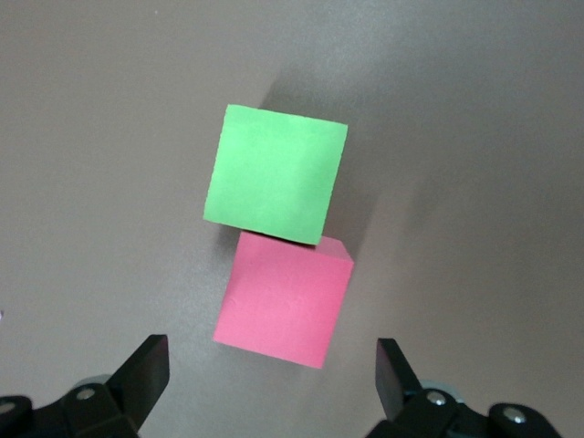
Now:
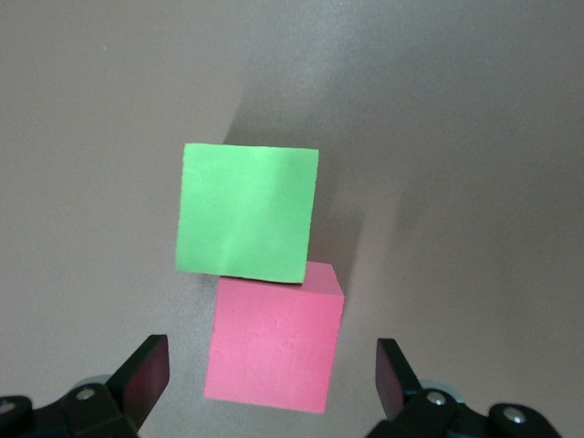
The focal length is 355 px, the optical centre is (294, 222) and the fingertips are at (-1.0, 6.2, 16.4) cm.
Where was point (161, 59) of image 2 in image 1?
[207, 29]
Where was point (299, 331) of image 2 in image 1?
[308, 289]
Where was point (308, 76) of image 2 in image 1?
[342, 62]
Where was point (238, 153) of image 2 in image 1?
[275, 119]
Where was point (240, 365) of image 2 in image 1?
[250, 314]
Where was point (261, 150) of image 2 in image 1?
[296, 118]
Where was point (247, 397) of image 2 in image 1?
[252, 345]
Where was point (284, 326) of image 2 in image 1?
[295, 283]
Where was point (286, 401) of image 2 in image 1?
[287, 353]
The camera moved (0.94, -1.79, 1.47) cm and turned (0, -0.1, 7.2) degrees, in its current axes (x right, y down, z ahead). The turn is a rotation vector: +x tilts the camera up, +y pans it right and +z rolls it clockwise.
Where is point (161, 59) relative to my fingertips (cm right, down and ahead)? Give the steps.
In image 1: (207, 29)
Lens distortion: small
Without the rotation = (207, 29) rotated by (0, 0.1, -7.2) degrees = (184, 41)
Parallax in x = 184 - 161 = 23 px
Pixels from centre = 184 - 294 = -110 px
Depth = (focal length * move right - pixels from centre * move ahead) / parallax = (355 * 0.94 - (-110) * 1.47) / 23 = (333.7 - (-161.7)) / 23 = 495.4 / 23 = 21.5 cm
Right of the camera = (x - centre x) * depth / focal length = (161 - 294) * 21.5 / 355 = -8.1 cm
Down from the camera = (y - centre y) * depth / focal length = (59 - 222) * 21.5 / 355 = -9.9 cm
From the fingertips = (right, down, depth) - fingertips = (-8.1, -9.9, 21.5) - (-1.0, 6.2, 16.4) = (-7.1, -16.1, 5.1) cm
Is that point where the fingertips would close? no
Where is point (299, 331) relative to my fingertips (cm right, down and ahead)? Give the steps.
In image 1: (308, 289)
Lens distortion: small
Without the rotation = (308, 289) rotated by (0, 0.1, -7.2) degrees = (317, 287)
Parallax in y = 287 - 331 = -44 px
Pixels from centre = 287 - 222 = 65 px
Depth = (focal length * move down - pixels from centre * move ahead) / parallax = (355 * (-1.79) - 65 * 1.47) / (-44) = (-635.45 - 95.55) / (-44) = -731 / (-44) = 16.6 cm
Right of the camera = (x - centre x) * depth / focal length = (299 - 294) * 16.6 / 355 = 0.2 cm
Down from the camera = (y - centre y) * depth / focal length = (331 - 222) * 16.6 / 355 = 5.1 cm
From the fingertips = (right, down, depth) - fingertips = (0.2, 5.1, 16.6) - (-1.0, 6.2, 16.4) = (1.2, -1.1, 0.2) cm
Is that point where the fingertips would close? maybe
